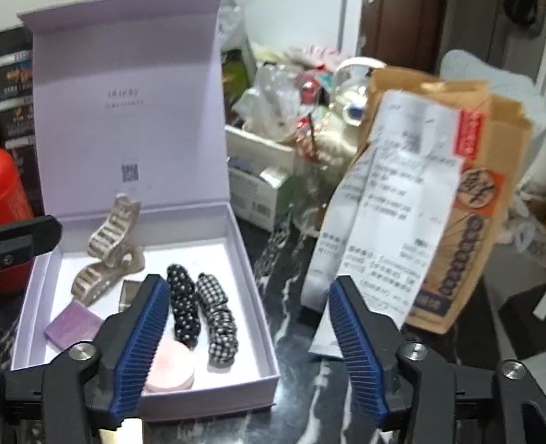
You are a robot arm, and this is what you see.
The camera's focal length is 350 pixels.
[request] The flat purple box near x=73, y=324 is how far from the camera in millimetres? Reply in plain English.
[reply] About 300 millimeters.
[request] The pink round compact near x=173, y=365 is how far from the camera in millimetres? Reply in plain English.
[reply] About 281 millimeters.
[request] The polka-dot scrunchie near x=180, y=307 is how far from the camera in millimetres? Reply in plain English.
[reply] About 326 millimeters.
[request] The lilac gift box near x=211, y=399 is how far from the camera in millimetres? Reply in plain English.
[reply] About 250 millimeters.
